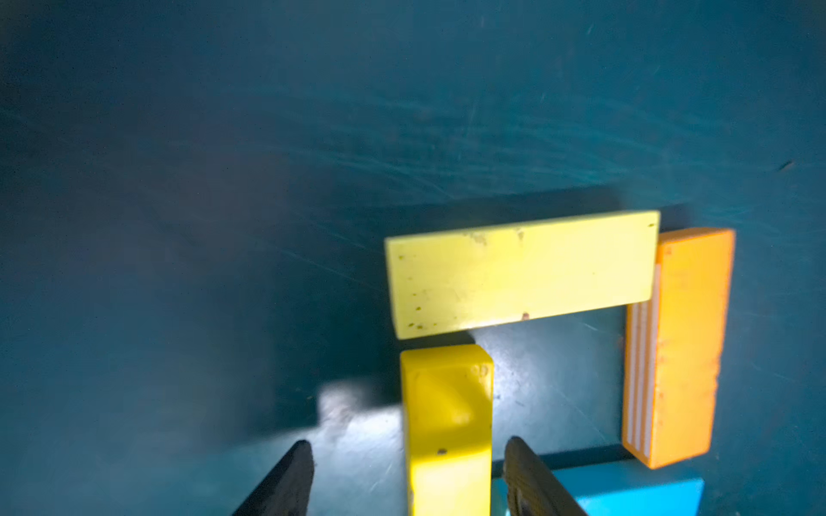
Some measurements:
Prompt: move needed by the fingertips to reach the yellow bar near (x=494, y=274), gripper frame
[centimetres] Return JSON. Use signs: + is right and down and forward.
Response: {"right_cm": 2.7, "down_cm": -4.6, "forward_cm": 2.0}

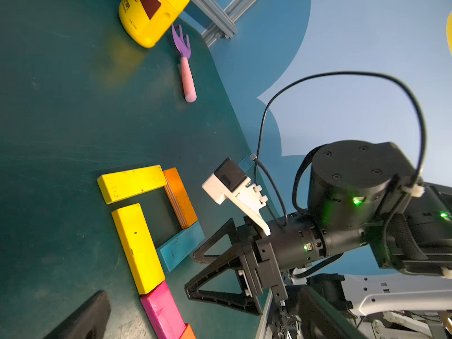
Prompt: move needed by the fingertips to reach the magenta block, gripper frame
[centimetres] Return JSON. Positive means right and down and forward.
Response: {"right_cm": -4.8, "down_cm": 11.4, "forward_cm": 6.4}

